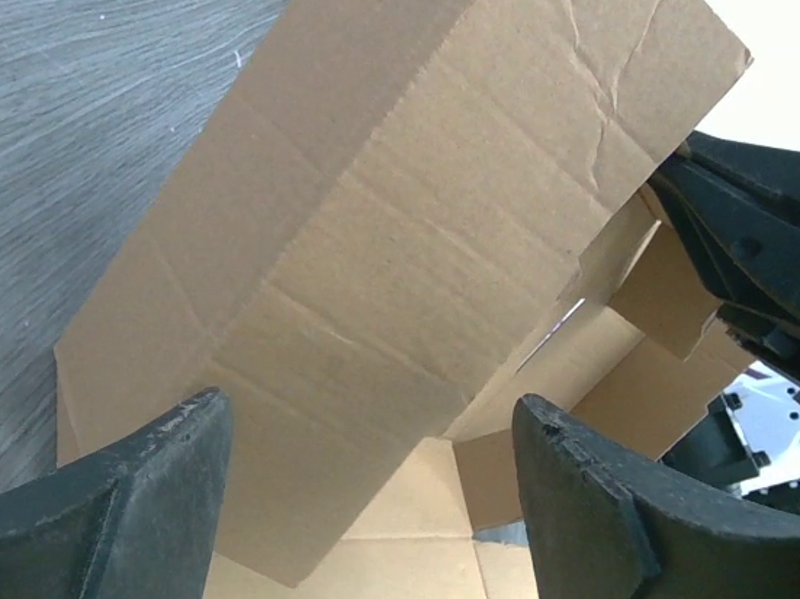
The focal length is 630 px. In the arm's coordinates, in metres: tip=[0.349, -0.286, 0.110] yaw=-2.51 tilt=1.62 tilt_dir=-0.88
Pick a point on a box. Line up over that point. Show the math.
Box: at (455, 112)
Going straight down, the gripper lands at: (341, 416)
Error right in the picture: about -0.034 m, ignoring height (the point only appears right of the landing spot because of the viewpoint)
Error up in the picture: about 0.030 m
Picture right, in the arm's axes = (cos(yaw), sin(yaw)) = (cos(-2.51), sin(-2.51)) = (-0.807, -0.590)
Picture up, in the arm's axes = (-sin(yaw), cos(yaw)) = (0.590, -0.807)
Move = error right * picture right + error up * picture up = -0.034 * (-0.807, -0.590) + 0.030 * (0.590, -0.807) = (0.045, -0.004) m
Goal = tip + move = (0.349, -0.286) + (0.045, -0.004) = (0.394, -0.290) m
Distance to move = sqrt(0.045^2 + (-0.004)^2) = 0.045 m
Already lined up (within 0.02 m)? 0.045 >= 0.02, so no
